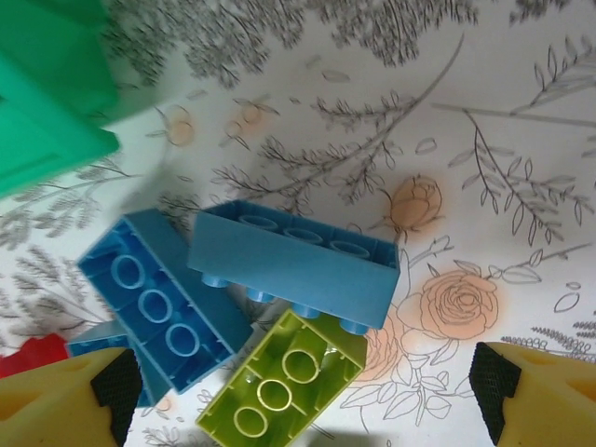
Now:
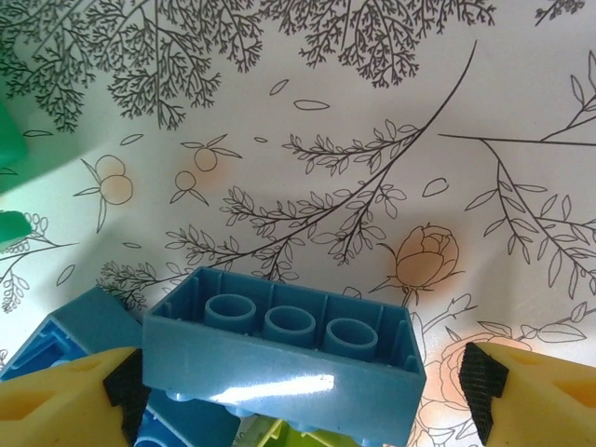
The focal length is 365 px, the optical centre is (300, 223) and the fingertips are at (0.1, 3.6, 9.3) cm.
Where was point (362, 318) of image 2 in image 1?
[360, 245]
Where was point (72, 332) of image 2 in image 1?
[137, 232]
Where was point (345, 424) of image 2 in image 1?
[336, 307]
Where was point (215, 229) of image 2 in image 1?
[251, 169]
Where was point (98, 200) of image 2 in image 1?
[164, 141]
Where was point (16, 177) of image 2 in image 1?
[104, 119]
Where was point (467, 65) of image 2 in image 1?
[456, 53]
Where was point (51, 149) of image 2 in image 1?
[135, 99]
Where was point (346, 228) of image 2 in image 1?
[354, 175]
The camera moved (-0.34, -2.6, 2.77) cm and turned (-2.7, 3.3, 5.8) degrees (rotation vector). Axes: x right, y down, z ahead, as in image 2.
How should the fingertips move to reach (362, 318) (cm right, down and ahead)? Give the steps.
Same point in image 1: (360, 245)
Lens distortion: small
Without the rotation = (360, 245) rotated by (2.7, -3.3, -5.8) degrees = (340, 223)
Parallax in y = 223 − 318 = -95 px
Pixels from centre = 223 − 223 = 0 px
Depth = (focal length × move down − pixels from centre × move ahead) / parallax = (365 × (-2.6) − 0 × 2.77) / (-95) = (-949 − 0) / (-95) = -949 / (-95) = 10.0 cm
Right of the camera = (x − centre x) × depth / focal length = (362 − 300) × 10.0 / 365 = 1.7 cm
Down from the camera = (y − centre y) × depth / focal length = (318 − 223) × 10.0 / 365 = 2.6 cm
Offset = (right, down, depth) − fingertips = (1.7, 2.6, 10.0) − (0.1, 3.6, 9.3) = (1.6, -1.0, 0.7) cm
If I closed now, would that point be between the fingertips? maybe
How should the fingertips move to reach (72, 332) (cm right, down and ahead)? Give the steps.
Same point in image 1: (137, 232)
Lens distortion: small
Without the rotation = (137, 232) rotated by (2.7, -3.3, -5.8) degrees = (112, 233)
Parallax in y = 233 − 332 = -99 px
Pixels from centre = 233 − 223 = 10 px
Depth = (focal length × move down − pixels from centre × move ahead) / parallax = (365 × (-2.6) − 10 × 2.77) / (-99) = (-949 − 27.7) / (-99) = -976.7 / (-99) = 9.9 cm
Right of the camera = (x − centre x) × depth / focal length = (72 − 300) × 9.9 / 365 = -6.2 cm
Down from the camera = (y − centre y) × depth / focal length = (332 − 223) × 9.9 / 365 = 3.0 cm
Offset = (right, down, depth) − fingertips = (-6.2, 3.0, 9.9) − (0.1, 3.6, 9.3) = (-6.3, -0.6, 0.6) cm
If I closed now, would that point be between the fingertips? no
